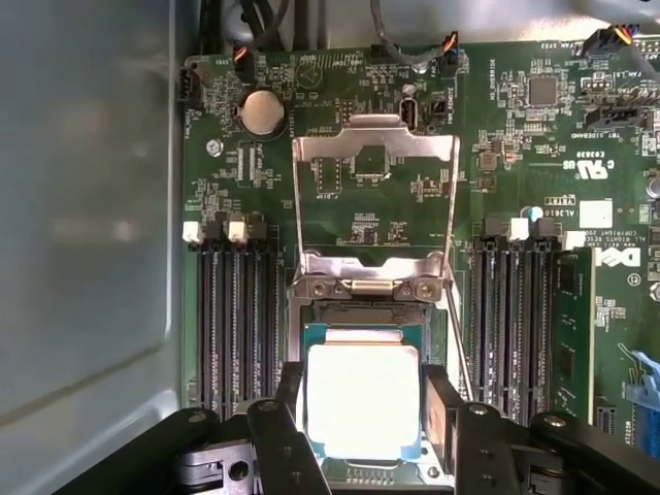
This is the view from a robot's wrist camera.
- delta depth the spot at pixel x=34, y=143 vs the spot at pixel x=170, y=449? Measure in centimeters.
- 2.1 cm
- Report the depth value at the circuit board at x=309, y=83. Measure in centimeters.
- 18.6 cm
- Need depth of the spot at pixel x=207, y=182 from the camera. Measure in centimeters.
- 19.1 cm
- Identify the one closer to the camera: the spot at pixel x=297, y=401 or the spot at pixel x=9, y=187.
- The spot at pixel x=9, y=187
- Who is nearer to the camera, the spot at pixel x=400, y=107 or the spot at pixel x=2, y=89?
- The spot at pixel x=2, y=89
